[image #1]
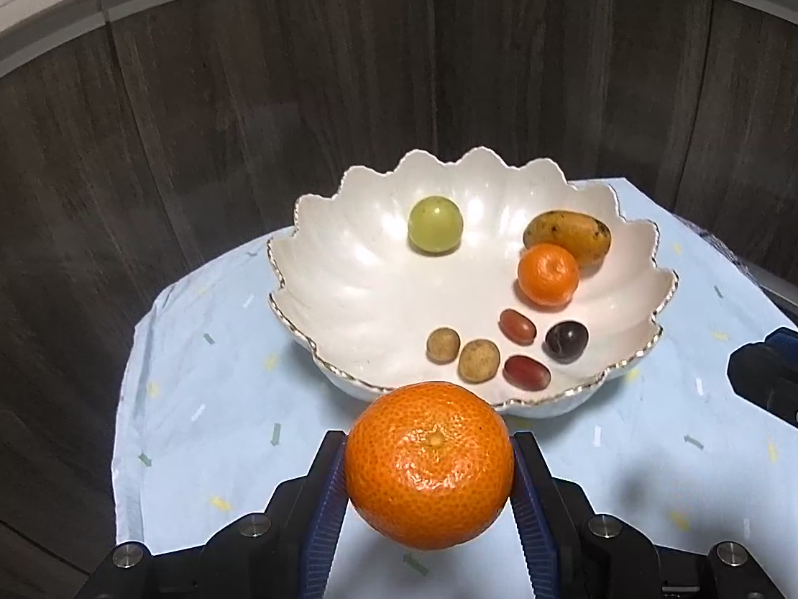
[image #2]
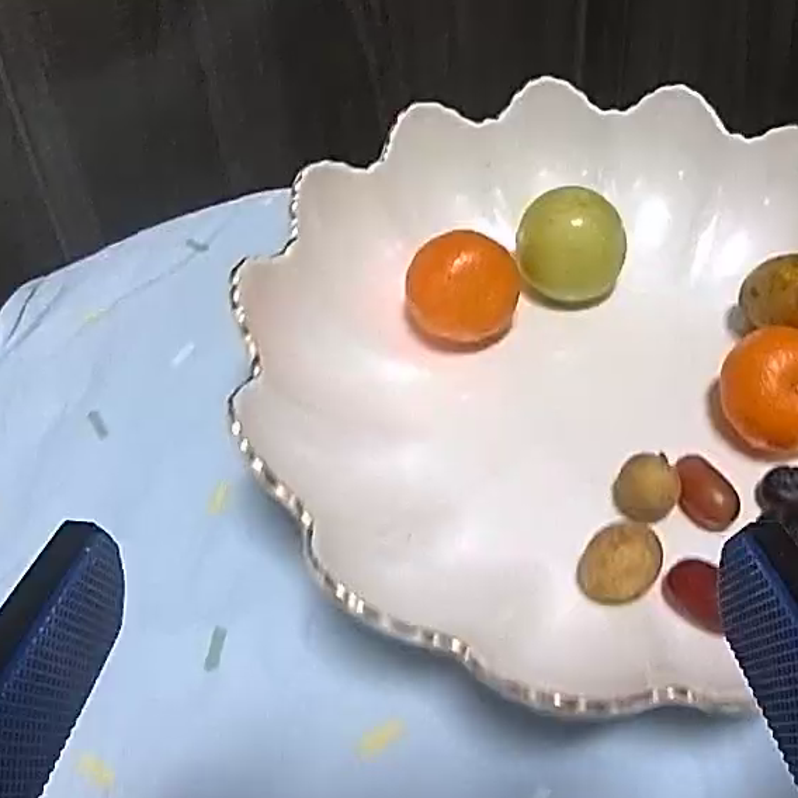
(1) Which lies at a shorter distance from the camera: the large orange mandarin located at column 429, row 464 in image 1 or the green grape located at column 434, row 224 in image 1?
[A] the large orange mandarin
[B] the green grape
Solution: [A] the large orange mandarin
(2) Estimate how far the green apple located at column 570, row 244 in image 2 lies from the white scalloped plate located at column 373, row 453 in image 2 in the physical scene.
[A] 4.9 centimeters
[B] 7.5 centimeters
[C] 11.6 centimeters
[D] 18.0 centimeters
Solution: [C] 11.6 centimeters
